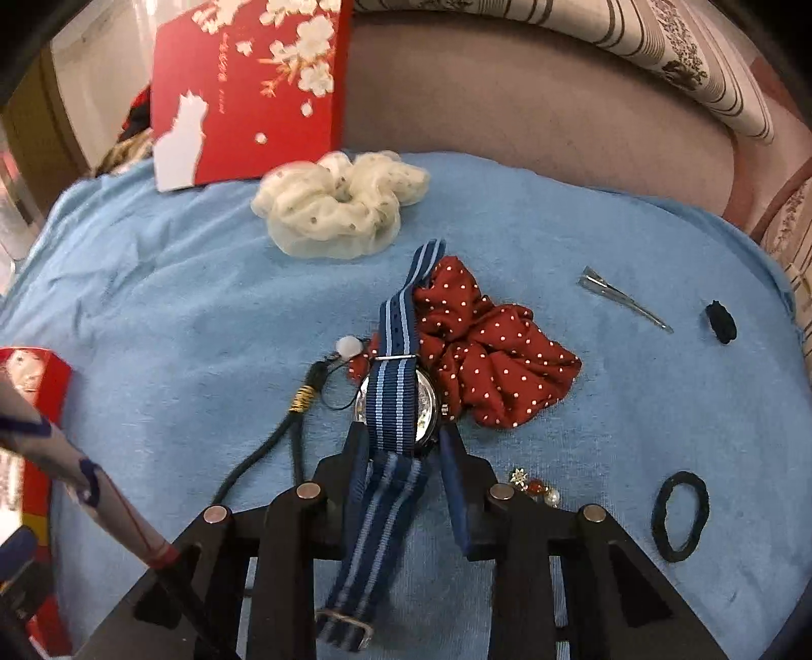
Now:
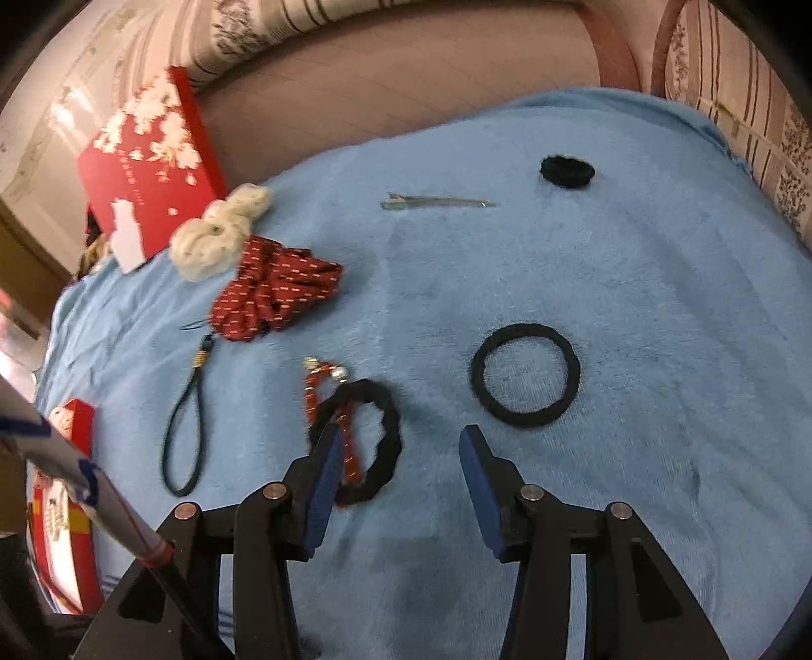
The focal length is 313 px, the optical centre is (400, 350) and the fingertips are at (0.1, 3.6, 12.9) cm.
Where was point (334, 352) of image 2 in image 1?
[547, 469]
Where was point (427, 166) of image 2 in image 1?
[604, 245]
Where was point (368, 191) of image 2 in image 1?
[548, 244]
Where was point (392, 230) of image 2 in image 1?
[596, 320]
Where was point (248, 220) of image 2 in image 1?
[397, 202]
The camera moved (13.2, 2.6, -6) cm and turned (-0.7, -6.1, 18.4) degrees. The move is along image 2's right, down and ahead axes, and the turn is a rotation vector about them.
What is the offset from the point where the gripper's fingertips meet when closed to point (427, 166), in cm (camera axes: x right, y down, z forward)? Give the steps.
Match in image 1: (604, 245)
Lens distortion: too large to triangulate
Estimated depth: about 25.0 cm
Right of the camera: about 2.4 cm
Down from the camera: about -16.9 cm
Offset = (right, down, depth) - fingertips = (2.4, -16.9, 25.0) - (0.1, 3.6, 12.9) = (2.3, -20.5, 12.1) cm
Would closing now pinch that exact spot? no
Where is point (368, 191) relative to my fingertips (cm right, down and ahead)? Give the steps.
Match in image 1: (548, 244)
Lens distortion: too large to triangulate
Estimated depth: about 25.0 cm
Right of the camera: about -2.9 cm
Down from the camera: about -14.1 cm
Offset = (right, down, depth) - fingertips = (-2.9, -14.1, 25.0) - (0.1, 3.6, 12.9) = (-3.0, -17.7, 12.1) cm
Would closing now pinch that exact spot? no
